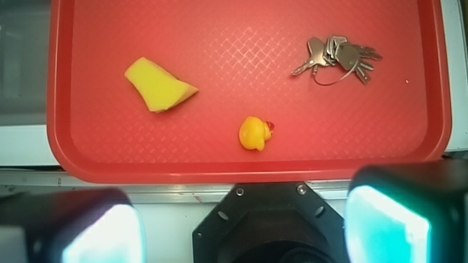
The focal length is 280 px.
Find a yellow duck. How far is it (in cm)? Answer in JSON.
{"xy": [254, 131], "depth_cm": 26.3}
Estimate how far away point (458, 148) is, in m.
0.303
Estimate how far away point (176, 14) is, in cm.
28.9
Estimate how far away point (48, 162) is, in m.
0.285
